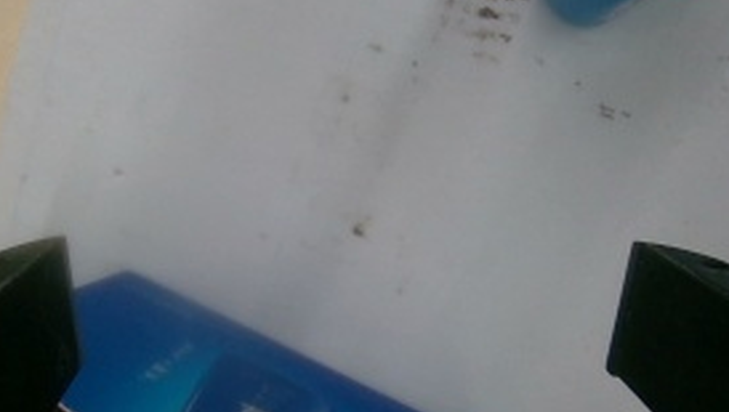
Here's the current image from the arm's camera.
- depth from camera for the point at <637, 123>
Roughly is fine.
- ~32cm
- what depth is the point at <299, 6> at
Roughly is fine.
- ~33cm
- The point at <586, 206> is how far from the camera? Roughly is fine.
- ~33cm
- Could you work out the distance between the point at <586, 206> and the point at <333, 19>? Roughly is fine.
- ~17cm
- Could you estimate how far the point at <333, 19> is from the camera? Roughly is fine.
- ~33cm
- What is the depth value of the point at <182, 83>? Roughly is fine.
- ~34cm
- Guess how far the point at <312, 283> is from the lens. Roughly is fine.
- ~34cm
